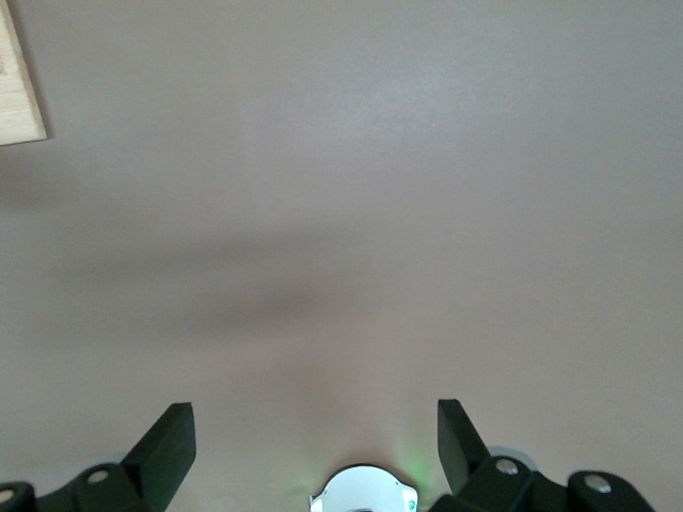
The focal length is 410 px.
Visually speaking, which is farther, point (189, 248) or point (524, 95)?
point (189, 248)

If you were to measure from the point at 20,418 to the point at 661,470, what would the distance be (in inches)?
43.33

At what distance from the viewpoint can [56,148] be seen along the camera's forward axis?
59.4 cm

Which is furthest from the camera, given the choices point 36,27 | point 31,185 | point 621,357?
point 621,357

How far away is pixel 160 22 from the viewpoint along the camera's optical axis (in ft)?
1.817

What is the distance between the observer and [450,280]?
0.633 metres

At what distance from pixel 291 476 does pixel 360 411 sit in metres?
0.177

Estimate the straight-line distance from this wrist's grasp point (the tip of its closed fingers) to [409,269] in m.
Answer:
0.481

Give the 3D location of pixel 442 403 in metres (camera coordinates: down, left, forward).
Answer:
(0.051, -0.034, 0.145)

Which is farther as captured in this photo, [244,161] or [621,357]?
[621,357]

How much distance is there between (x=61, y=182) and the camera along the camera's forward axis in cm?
60.5

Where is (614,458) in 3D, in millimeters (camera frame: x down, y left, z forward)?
(345, -464, 703)

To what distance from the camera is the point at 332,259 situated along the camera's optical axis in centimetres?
62.8

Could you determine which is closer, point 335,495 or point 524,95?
point 524,95

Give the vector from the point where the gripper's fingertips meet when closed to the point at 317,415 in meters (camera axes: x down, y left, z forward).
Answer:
(0.205, 0.034, 0.527)

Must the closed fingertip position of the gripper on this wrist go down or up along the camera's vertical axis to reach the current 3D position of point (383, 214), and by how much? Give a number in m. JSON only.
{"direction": "up", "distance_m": 0.123}

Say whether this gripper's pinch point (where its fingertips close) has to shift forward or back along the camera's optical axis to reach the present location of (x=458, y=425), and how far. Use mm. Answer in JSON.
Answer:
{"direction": "back", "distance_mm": 36}

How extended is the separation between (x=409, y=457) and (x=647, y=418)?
1.320 feet

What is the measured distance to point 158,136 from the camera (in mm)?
588

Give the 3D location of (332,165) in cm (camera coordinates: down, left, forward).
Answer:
(-13.2, 1.7, 59.5)

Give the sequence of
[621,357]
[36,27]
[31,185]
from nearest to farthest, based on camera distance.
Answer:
[36,27], [31,185], [621,357]

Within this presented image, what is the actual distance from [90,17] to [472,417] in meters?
0.825

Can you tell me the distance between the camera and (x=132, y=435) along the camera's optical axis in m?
0.703

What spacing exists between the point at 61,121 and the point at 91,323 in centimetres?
31.0

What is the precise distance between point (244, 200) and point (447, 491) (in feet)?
1.996

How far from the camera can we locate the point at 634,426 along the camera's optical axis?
68.8cm

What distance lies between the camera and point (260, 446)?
70.6 cm
